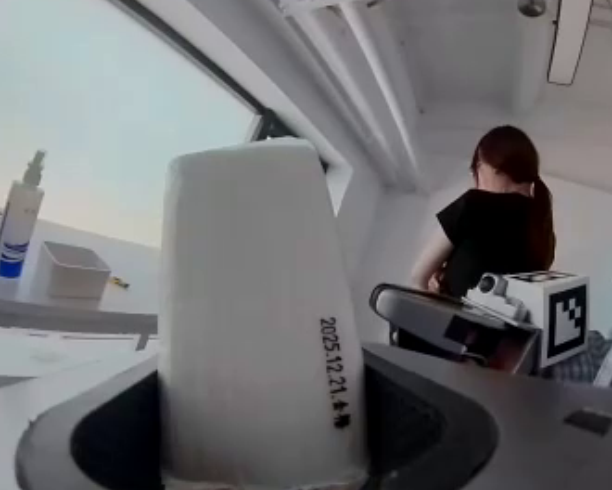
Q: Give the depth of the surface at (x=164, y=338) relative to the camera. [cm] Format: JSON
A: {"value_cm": 8.9}
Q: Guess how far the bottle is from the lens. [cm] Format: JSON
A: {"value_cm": 30.7}
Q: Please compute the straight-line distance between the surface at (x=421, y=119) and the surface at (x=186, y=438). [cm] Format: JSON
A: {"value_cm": 356.3}
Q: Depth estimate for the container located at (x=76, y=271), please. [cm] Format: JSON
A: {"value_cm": 40.8}
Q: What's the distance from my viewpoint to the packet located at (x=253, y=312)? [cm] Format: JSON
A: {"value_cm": 9.5}
